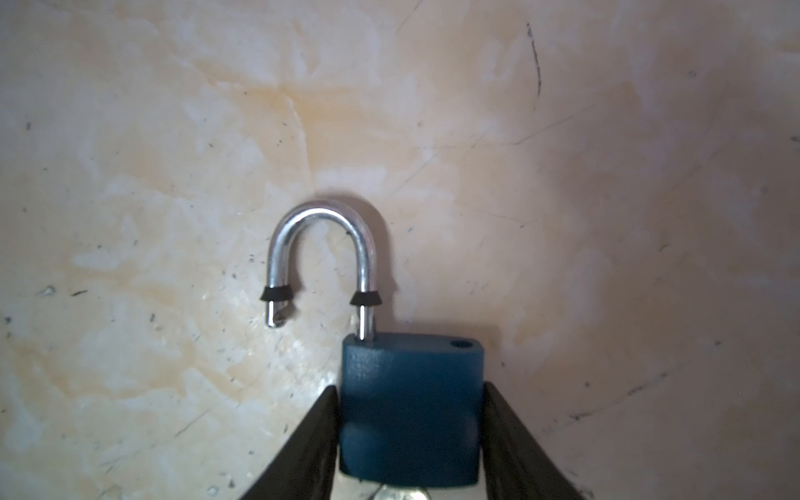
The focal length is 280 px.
Prompt: To back the gripper away from the steel shackle at (321, 209) along the image's horizontal axis, should it move left or right?
Response: Right.

Prompt: Hey, the place where the dark blue padlock at (412, 379) is: how would the steel shackle at (321, 209) have to move to get there, in the camera's left/right, up/down and forward/back? I need it in m.
Response: Right: 0.030 m, down: 0.048 m, back: 0.010 m.

